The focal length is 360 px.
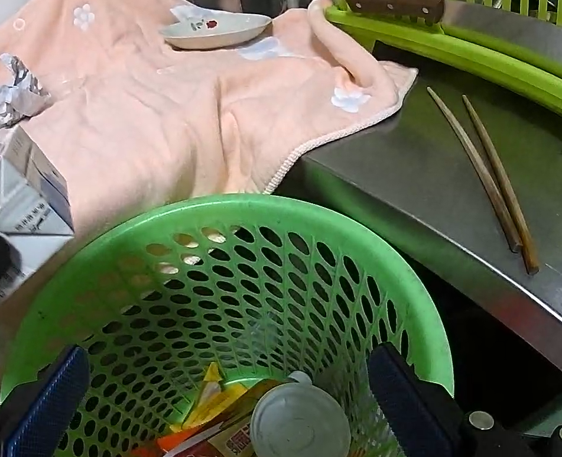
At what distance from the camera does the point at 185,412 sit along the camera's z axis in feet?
1.213

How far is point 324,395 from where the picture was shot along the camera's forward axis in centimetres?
27.2

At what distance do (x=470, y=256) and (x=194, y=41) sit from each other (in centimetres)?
46.6

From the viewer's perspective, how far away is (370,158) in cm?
25.9

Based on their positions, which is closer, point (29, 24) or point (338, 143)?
point (338, 143)

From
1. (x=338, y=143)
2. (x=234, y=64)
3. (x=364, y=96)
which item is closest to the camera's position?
(x=338, y=143)

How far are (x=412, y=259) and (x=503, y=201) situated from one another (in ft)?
0.246

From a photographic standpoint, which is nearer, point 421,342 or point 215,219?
point 421,342

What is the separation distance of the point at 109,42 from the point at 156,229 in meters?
0.411

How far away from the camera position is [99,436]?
239mm

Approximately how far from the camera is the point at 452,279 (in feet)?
0.674

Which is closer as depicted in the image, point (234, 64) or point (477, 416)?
point (477, 416)

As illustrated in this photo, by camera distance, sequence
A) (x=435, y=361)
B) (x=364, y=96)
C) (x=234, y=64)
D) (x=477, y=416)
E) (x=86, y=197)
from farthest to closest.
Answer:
(x=234, y=64), (x=364, y=96), (x=86, y=197), (x=435, y=361), (x=477, y=416)

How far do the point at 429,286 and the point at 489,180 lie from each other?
85mm

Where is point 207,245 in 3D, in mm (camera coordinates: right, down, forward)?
(-60, 14, 294)

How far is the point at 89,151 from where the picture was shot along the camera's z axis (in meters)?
0.285

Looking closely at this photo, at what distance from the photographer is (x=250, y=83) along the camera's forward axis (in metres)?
0.342

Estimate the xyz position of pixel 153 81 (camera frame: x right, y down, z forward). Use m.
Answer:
(-0.146, -0.177, 0.390)

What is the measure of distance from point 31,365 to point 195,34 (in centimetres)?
56.9

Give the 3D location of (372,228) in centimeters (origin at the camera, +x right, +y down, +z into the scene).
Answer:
(6.2, 0.0, 24.3)

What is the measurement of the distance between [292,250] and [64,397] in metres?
0.215

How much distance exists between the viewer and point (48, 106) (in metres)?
0.410

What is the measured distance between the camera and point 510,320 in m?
0.177
